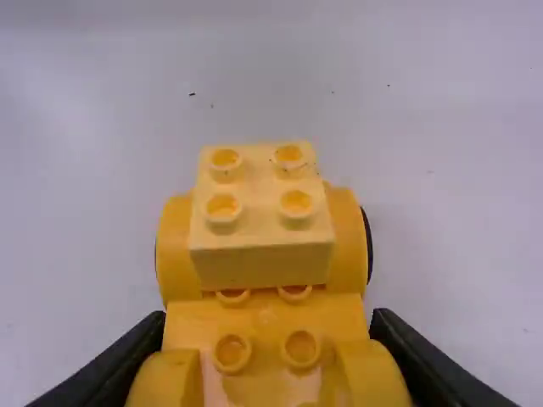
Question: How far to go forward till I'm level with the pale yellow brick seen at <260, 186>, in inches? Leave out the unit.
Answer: 0.3

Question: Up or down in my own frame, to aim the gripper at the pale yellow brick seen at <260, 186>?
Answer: up

